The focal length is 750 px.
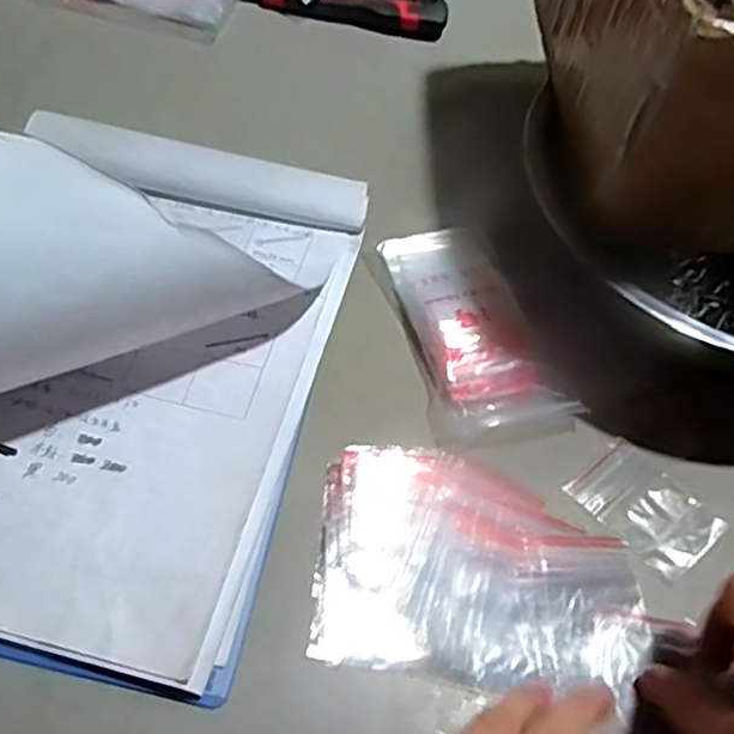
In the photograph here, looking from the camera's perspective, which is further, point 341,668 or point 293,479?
point 293,479

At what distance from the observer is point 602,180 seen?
1.221ft

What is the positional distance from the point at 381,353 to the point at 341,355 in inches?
0.89

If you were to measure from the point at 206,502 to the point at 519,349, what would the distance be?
0.192 metres

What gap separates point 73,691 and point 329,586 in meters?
0.119

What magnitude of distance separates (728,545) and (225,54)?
46.2cm

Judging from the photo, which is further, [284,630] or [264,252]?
[264,252]

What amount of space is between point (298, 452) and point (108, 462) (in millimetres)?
94

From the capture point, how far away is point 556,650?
1.104 ft

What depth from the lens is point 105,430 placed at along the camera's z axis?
14.48 inches

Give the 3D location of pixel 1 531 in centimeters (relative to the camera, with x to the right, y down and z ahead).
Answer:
(-16.7, 7.5, 32.8)

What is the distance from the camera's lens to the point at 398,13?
1.906 ft

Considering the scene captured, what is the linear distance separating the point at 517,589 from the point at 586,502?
0.212 ft

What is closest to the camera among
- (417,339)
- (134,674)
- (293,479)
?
(134,674)

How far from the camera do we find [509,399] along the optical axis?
16.02 inches

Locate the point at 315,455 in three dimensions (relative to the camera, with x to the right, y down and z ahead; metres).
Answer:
(-0.027, 0.046, 0.379)

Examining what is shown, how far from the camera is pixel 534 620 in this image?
341 mm

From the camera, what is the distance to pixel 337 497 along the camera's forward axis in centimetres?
36.2

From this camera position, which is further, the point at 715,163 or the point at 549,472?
the point at 549,472

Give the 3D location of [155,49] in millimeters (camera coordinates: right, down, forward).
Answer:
(-154, -227, 564)

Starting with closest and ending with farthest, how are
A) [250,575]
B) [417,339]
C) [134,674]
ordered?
[134,674] → [250,575] → [417,339]

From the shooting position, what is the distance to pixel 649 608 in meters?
0.353

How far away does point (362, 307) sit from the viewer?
0.439 metres
